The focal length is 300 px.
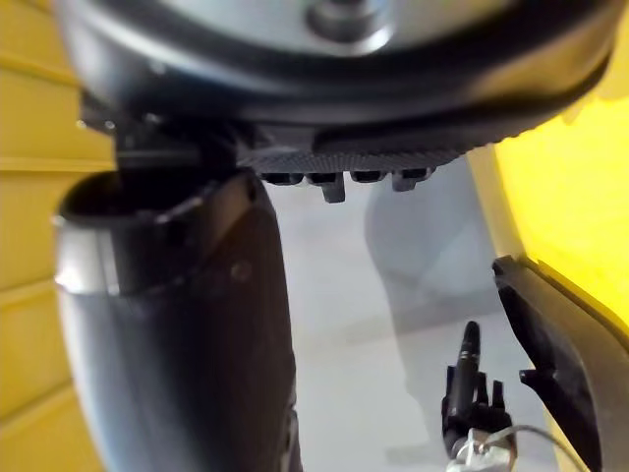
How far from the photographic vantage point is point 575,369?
0.273 metres

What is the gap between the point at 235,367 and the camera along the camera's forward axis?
0.170ft

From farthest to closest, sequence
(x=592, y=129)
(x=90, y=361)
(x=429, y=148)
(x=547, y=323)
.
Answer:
(x=547, y=323) → (x=592, y=129) → (x=429, y=148) → (x=90, y=361)

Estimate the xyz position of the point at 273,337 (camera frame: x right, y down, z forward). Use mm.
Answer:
(-10, 20, 61)

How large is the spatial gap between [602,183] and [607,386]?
142mm

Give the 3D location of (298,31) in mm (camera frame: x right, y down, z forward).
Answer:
(-4, -33, 46)

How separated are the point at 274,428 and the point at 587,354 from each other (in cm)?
26.3

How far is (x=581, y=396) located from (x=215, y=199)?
1.199ft

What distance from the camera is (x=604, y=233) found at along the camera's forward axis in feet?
0.673

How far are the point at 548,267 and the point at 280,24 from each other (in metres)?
0.381

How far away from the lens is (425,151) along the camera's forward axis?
0.225ft

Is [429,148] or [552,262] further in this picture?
[552,262]

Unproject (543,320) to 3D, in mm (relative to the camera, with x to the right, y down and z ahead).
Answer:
(202, 70, 272)

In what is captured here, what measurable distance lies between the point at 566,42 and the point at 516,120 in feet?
0.048

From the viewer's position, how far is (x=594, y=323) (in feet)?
0.759

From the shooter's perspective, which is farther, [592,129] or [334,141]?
[592,129]

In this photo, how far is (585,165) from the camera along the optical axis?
20.6cm

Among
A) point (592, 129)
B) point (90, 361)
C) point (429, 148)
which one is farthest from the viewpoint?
point (592, 129)

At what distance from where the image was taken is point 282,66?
0.048 m

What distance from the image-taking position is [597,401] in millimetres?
206

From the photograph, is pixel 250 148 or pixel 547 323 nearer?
pixel 250 148

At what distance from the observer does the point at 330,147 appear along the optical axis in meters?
0.063
